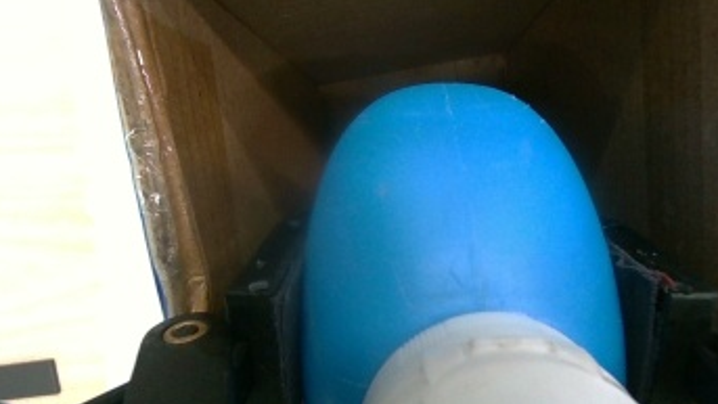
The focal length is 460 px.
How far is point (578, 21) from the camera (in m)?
0.126
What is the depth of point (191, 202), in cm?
7.8
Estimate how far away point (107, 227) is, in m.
0.254
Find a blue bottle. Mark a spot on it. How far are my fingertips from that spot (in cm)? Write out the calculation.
Where the fingertips would meet: pixel (443, 244), depth: about 11.4 cm
Blue bottle: pixel (455, 229), depth: about 7.2 cm
Forward = object depth - fingertip depth = 7.2 - 11.4 = -4.2 cm
Right of the fingertips: about -0.2 cm
Down from the fingertips: about -0.5 cm
Distance = sqrt(forward^2 + right^2 + down^2) = sqrt((-4.2)^2 + (-0.2)^2 + (-0.5)^2) = 4.2 cm
